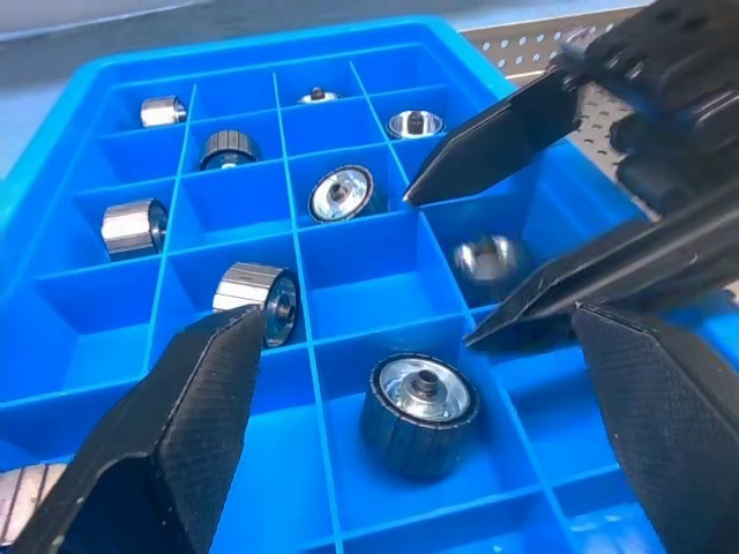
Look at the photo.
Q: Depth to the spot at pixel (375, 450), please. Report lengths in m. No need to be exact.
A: 0.14 m
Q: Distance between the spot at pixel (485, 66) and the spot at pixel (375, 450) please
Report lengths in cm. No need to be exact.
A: 20 cm
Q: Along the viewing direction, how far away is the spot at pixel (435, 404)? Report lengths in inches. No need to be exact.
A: 5 in
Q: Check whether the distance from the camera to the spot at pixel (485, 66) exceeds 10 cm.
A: Yes
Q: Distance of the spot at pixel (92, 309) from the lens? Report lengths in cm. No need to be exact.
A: 18 cm
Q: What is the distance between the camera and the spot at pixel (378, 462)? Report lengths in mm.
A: 148 mm
